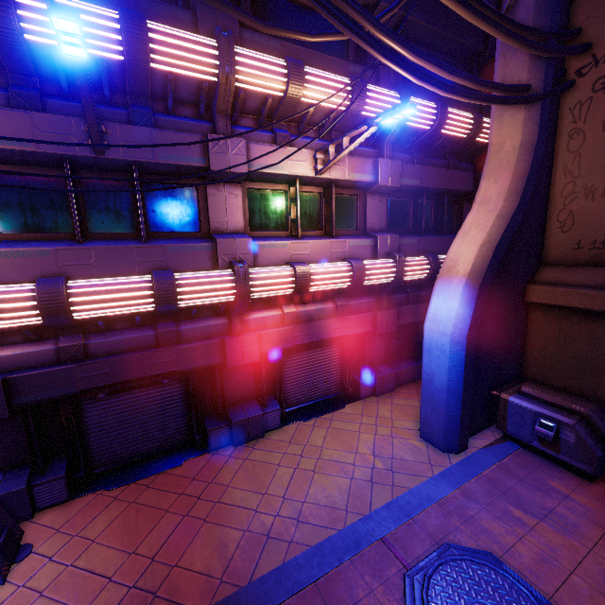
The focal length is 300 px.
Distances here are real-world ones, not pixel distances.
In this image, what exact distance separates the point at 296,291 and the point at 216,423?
4079 mm

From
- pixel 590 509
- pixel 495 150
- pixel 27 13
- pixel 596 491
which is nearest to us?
pixel 27 13

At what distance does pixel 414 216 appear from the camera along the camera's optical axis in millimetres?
10898

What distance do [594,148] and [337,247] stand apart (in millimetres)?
6630

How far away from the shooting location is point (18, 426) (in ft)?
20.4

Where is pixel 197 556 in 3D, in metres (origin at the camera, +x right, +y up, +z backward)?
(-1.83, -4.40, -5.25)

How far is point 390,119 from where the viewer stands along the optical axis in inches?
229

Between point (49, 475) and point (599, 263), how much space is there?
1358 cm

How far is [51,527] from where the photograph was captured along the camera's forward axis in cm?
590

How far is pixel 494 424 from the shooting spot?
28.4 feet

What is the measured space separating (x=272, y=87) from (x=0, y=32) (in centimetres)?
463

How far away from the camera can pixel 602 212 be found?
24.3 feet

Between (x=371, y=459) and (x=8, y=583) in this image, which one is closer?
(x=8, y=583)

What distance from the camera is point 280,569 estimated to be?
4.97 m

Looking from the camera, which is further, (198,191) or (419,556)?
(198,191)

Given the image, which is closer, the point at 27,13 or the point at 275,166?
the point at 27,13

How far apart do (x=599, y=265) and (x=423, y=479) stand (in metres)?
6.86

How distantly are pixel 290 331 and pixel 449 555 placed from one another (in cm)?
561

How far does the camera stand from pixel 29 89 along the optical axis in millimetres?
5465

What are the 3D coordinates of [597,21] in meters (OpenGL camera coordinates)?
(6.92, 6.59, -7.09)

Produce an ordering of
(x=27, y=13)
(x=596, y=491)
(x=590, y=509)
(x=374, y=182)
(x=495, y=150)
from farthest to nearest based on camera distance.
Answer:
(x=374, y=182) > (x=495, y=150) > (x=596, y=491) > (x=590, y=509) > (x=27, y=13)

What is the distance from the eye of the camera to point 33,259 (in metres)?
5.62

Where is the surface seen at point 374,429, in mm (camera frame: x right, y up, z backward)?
(2062, -3625, -8625)
